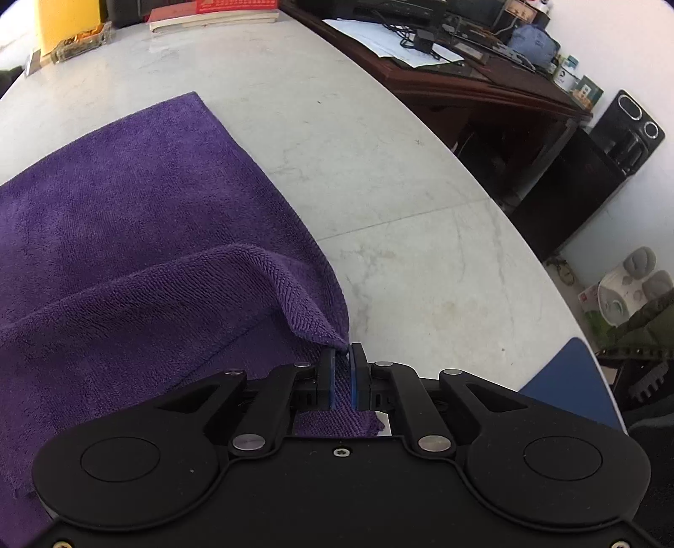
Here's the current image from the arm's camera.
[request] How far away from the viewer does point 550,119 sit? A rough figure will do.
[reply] 40 inches
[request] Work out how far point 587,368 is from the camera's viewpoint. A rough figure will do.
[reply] 8 inches
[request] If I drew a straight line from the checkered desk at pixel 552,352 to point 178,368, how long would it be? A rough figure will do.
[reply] no checkered desk in view
